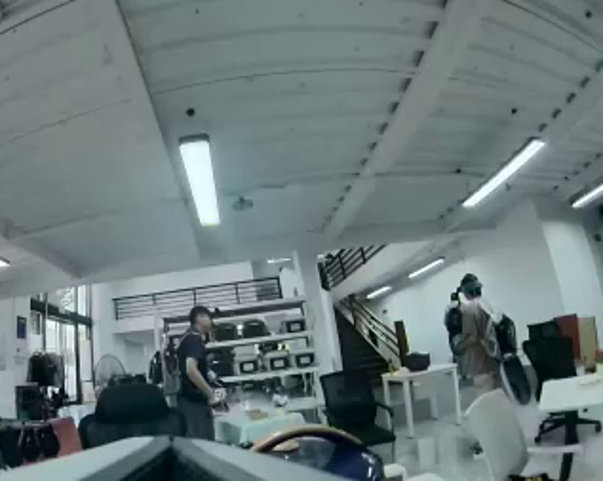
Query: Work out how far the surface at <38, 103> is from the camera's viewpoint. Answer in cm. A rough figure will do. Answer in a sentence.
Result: Along the camera's viewing axis, the surface at <38, 103> is 124 centimeters out.
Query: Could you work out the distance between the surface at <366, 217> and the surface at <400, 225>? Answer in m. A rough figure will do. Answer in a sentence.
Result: The direct distance between the surface at <366, 217> and the surface at <400, 225> works out to 0.73 meters.
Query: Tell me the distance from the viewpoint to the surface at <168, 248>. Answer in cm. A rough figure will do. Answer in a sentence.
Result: Looking through the camera, the surface at <168, 248> is about 353 centimeters away.
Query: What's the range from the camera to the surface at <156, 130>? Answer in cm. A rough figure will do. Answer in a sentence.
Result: Relative to the camera, the surface at <156, 130> sits at a depth of 165 centimeters.
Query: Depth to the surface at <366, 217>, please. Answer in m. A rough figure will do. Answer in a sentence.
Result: The distance from the camera to the surface at <366, 217> is 4.25 meters.
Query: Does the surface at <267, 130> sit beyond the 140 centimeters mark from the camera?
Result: yes
